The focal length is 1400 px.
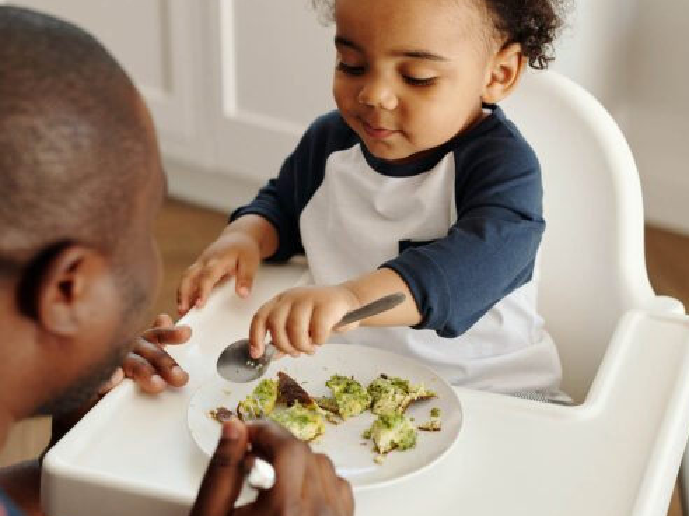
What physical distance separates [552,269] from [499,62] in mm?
229

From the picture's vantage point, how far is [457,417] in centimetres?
111

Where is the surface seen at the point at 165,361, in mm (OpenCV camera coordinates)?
(-152, 88, 1193)

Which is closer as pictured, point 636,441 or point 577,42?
point 636,441

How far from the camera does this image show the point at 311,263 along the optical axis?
141 cm

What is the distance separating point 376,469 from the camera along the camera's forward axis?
1.05 meters

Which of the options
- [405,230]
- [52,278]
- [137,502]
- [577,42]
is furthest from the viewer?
[577,42]

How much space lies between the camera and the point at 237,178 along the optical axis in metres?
3.05

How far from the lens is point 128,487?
3.39 ft

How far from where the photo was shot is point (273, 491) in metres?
0.91

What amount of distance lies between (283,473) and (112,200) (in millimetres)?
228

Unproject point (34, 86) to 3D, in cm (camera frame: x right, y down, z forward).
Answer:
(-17, -9, 74)

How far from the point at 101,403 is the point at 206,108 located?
6.20ft

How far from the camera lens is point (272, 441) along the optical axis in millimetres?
934

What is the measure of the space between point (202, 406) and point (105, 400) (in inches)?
3.3

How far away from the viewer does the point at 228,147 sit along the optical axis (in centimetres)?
297

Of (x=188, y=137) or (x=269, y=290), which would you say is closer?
(x=269, y=290)

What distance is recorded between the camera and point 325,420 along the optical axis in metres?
1.13

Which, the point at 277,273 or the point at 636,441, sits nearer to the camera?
the point at 636,441

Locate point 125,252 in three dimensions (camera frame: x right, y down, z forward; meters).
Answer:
(-0.13, 0.00, 0.83)

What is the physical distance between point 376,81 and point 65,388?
537 mm

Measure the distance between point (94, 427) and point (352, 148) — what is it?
1.44 ft

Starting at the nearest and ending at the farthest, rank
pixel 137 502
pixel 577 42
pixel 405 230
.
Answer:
pixel 137 502
pixel 405 230
pixel 577 42
